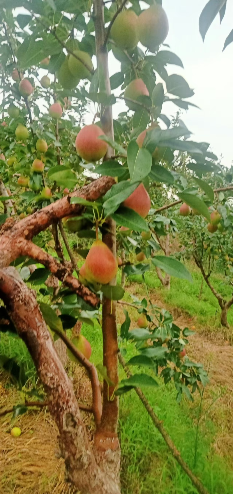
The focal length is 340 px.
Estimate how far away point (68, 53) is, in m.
0.791
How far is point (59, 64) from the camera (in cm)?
82.4
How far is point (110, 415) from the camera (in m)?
0.814
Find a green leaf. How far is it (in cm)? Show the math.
Pixel: (138, 162)
Edges: (134, 140), (141, 180)
Span in the image = sqrt((141 - 134)^2 + (180 - 140)^2) = 41 px
Actual span ≈ 6.3 cm
Depth = focal length * actual span / span in the image = 340 * 6.3 / 41 = 52.2 cm
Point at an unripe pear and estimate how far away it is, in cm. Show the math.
Pixel: (152, 26)
Edges: (150, 50), (156, 3)
Span in the image = sqrt((156 - 150)^2 + (50 - 3)^2) = 47 px
Actual span ≈ 9.8 cm
Depth = focal length * actual span / span in the image = 340 * 9.8 / 47 = 70.9 cm
